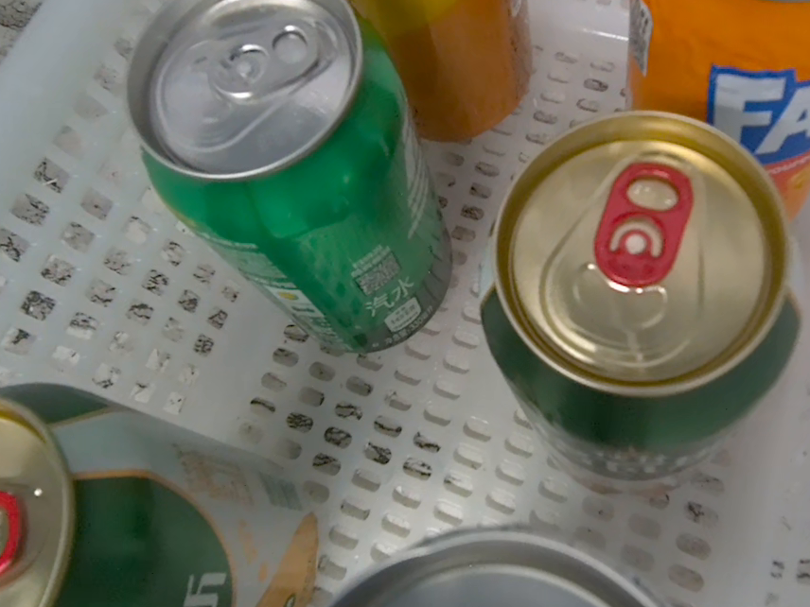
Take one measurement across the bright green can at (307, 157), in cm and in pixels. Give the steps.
True span ≈ 5.8 cm
Endpoints: (168, 206), (413, 121)
Span in pixels = √((413 − 168)² + (206 − 121)²) = 259 px
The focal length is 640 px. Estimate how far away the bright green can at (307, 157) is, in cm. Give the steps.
Depth = focal length × true span ÷ span in pixels = 640 × 5.8 ÷ 259 = 14.3 cm
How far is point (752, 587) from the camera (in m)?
0.20
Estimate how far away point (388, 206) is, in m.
0.16
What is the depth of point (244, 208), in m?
0.14
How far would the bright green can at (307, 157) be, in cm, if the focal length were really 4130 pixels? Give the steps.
Depth = focal length × true span ÷ span in pixels = 4130 × 5.8 ÷ 259 = 92.5 cm
